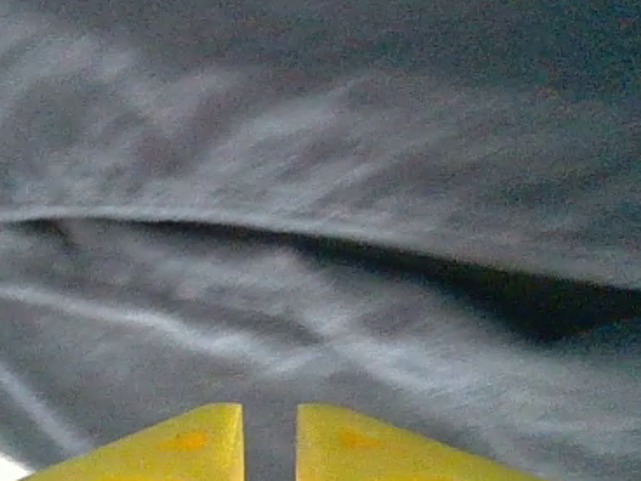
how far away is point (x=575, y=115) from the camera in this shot Around 14.2 cm.
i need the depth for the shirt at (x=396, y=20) Around 15.2 cm.
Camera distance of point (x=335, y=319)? Around 18.4 cm.
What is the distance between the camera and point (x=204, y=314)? Around 19.8 cm.
